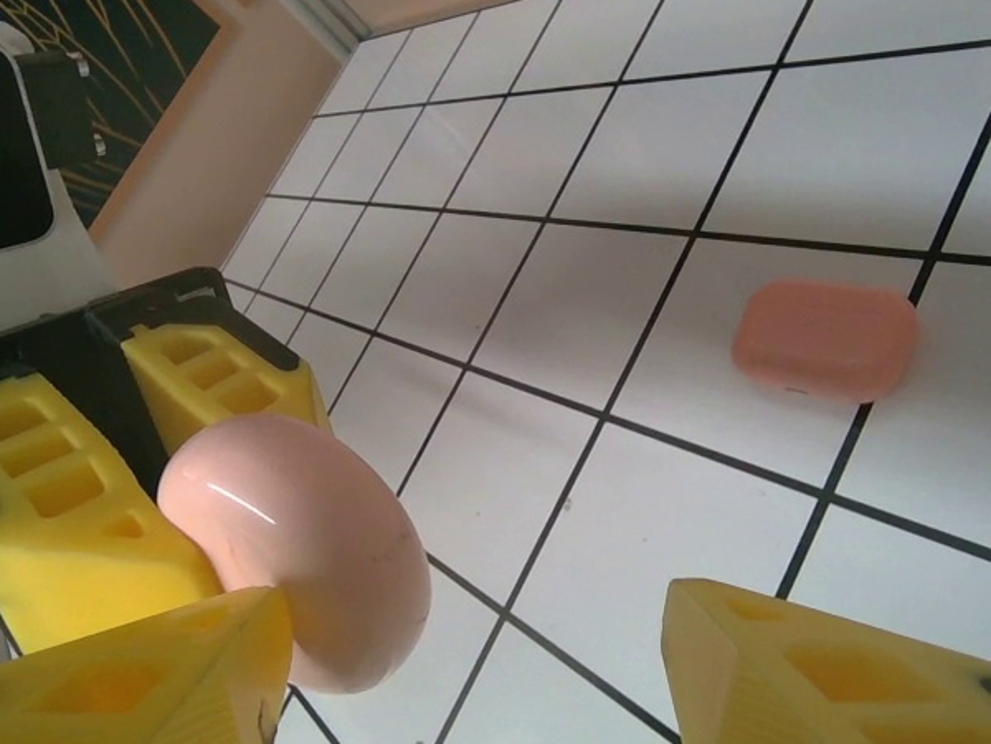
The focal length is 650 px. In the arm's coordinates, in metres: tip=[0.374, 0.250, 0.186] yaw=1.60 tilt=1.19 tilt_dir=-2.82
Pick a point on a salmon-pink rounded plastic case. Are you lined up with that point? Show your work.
Salmon-pink rounded plastic case: at (826, 339)
Spot straight below the gripper: (800, 741)
Offset right in the image ≈ 0.052 m
Offset up in the image ≈ 0.122 m
Image right, in the arm's axes = (cos(yaw), sin(yaw)) = (cos(1.60), sin(1.60)) = (-0.029, 1.000)
Image up, in the arm's axes = (-sin(yaw), cos(yaw)) = (-1.000, -0.029)
Move = offset right × image right + offset up × image up = 0.052 × (-0.029, 1.000) + 0.122 × (-1.000, -0.029) = (-0.124, 0.048) m
Target = tip + move = (0.374, 0.250) + (-0.124, 0.048) = (0.250, 0.298) m
Distance to move = √((-0.124)² + 0.048²) = 0.133 m
Lined up (within 0.02 m)? 0.133 ≥ 0.02, so no
